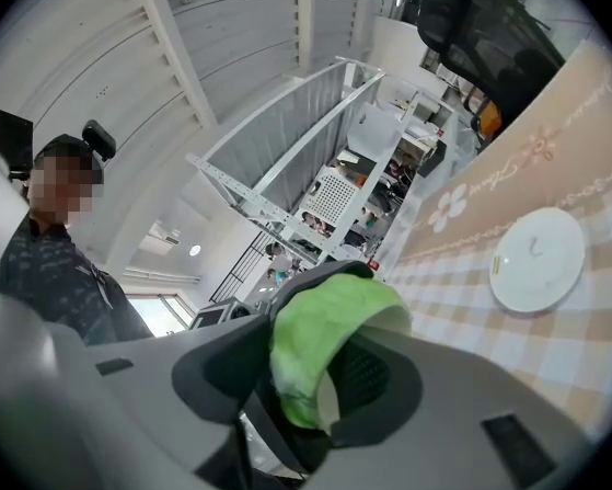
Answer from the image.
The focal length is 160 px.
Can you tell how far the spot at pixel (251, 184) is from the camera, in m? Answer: 1.322 meters
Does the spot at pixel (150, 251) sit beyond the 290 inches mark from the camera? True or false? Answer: false
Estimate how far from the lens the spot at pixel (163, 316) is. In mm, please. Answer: 3902 millimeters
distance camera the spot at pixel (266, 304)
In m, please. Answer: 0.159 meters
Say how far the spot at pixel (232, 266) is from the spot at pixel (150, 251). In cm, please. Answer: 311.0 centimeters
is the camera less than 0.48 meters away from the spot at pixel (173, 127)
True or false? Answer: false
